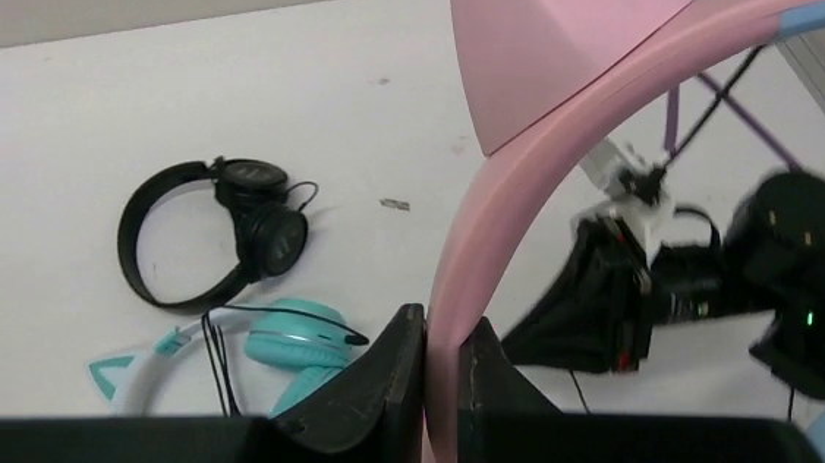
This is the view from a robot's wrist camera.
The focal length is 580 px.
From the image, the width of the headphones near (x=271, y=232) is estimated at 17 centimeters.
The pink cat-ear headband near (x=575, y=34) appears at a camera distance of 10 centimeters.
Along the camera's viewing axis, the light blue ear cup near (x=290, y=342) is 45 centimeters out.
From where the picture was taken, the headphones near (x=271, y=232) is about 50 centimeters away.
